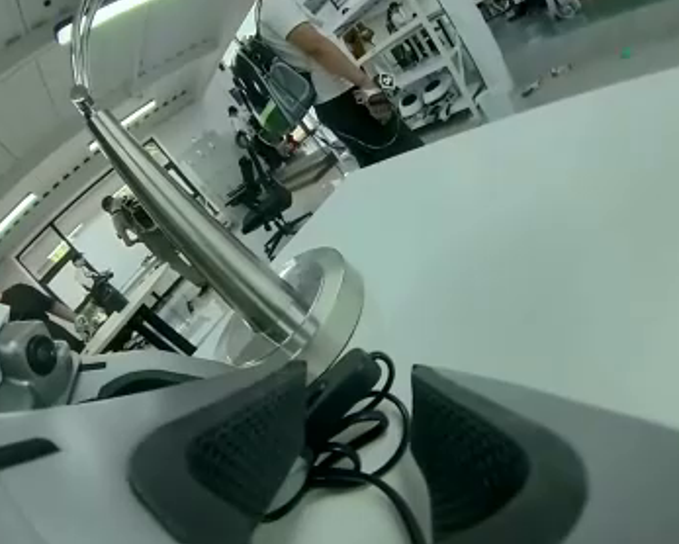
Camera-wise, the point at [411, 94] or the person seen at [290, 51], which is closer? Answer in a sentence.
Between the person seen at [290, 51] and the point at [411, 94], the nearer to the camera turns out to be the person seen at [290, 51].
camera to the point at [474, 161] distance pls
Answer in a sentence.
Looking through the camera, the point at [474, 161] is about 269 mm away.
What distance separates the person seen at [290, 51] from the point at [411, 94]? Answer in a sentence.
The distance from the person seen at [290, 51] to the point at [411, 94] is 2192 mm.
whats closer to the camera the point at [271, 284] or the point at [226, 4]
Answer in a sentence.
Measured from the camera, the closer of the point at [271, 284] and the point at [226, 4] is the point at [271, 284].
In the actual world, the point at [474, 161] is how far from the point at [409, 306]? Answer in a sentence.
In the real scene, the point at [474, 161] and the point at [409, 306] are separated by 174 mm, point to point.
